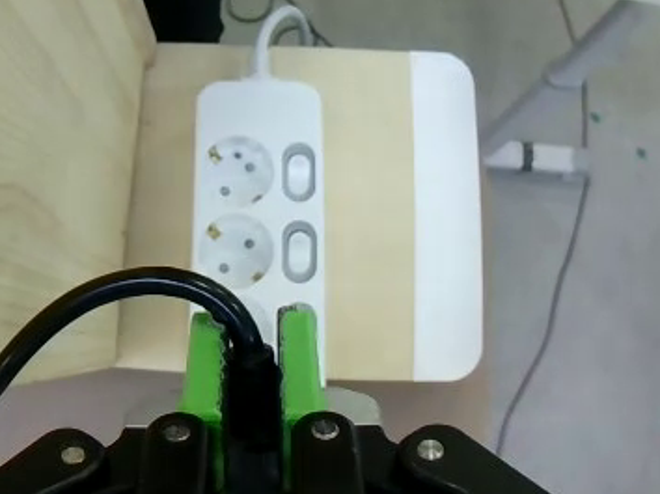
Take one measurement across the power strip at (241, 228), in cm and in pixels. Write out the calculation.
Physical span ≈ 6.7 cm
Edge pixels: (194, 228), (323, 228)
Span in pixels = 323 − 194 = 129 px
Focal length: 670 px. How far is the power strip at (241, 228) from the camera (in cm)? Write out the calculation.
Distance from the camera = focal length × physical span ÷ span in pixels = 670 × 6.7 ÷ 129 = 34.8 cm
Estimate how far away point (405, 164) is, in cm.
39.2
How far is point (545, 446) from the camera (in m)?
1.185
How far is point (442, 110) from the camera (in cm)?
39.9
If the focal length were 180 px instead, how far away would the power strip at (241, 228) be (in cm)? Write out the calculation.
Distance from the camera = focal length × physical span ÷ span in pixels = 180 × 6.7 ÷ 129 = 9.3 cm
